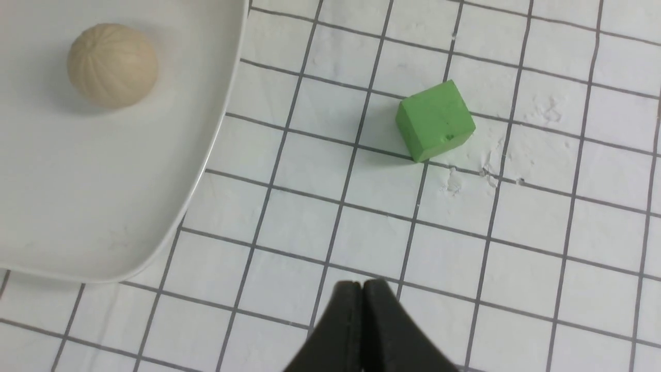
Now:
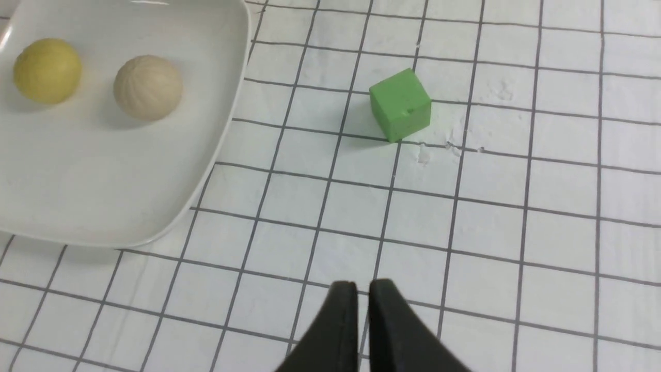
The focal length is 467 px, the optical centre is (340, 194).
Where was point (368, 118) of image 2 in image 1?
[391, 127]
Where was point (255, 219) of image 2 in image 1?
[251, 246]
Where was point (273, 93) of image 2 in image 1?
[273, 82]
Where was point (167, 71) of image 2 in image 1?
[141, 50]
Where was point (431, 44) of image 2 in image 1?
[470, 37]
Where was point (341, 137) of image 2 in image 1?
[357, 150]
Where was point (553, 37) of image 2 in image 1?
[611, 46]
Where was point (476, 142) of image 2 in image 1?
[515, 172]
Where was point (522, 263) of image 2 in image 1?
[556, 322]
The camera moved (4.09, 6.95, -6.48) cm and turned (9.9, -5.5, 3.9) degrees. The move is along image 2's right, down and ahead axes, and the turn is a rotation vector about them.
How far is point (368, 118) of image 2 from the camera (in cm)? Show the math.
Match in image 1: (391, 127)
Lens distortion: small
Corrected for the turn = (391, 127) rotated by (-9.9, 5.5, -3.9) degrees = (434, 203)
Parallax in y = 203 − 118 = 85 px
Pixels from centre = 203 − 194 = 9 px
Depth = (focal length × move down − pixels from centre × move ahead) ÷ parallax = (467 × 6.95 − 9 × (-6.48)) ÷ 85 = (3245.65 − (-58.32)) ÷ 85 = 3303.97 ÷ 85 = 38.9 cm
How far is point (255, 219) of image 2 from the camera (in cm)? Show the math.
Match in image 1: (251, 246)
Lens distortion: small
Corrected for the turn = (251, 246) rotated by (-9.9, 5.5, -3.9) degrees = (301, 333)
Parallax in y = 333 − 219 = 114 px
Pixels from centre = 333 − 194 = 139 px
Depth = (focal length × move down − pixels from centre × move ahead) ÷ parallax = (467 × 6.95 − 139 × (-6.48)) ÷ 114 = (3245.65 − (-900.72)) ÷ 114 = 4146.37 ÷ 114 = 36.4 cm
